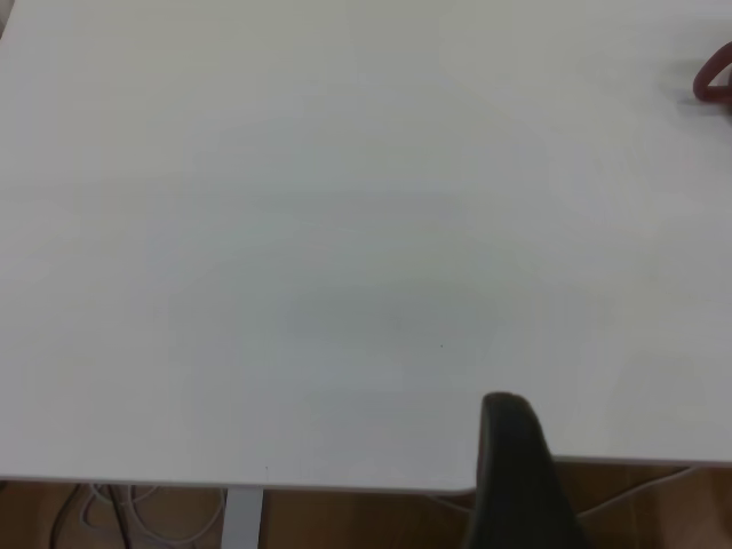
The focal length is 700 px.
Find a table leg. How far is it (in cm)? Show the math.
Location: (243, 518)
Opposite edges: (224, 516), (260, 520)
Size in the image = sqrt((260 - 224)**2 + (520 - 516)**2) = 36 px
Real size ~ 6.7 cm
Depth = focal length * real size / size in the image = 700 * 6.7 / 36 = 130.3 cm
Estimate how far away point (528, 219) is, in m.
0.54
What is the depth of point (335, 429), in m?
0.47
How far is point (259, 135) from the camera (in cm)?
57.1
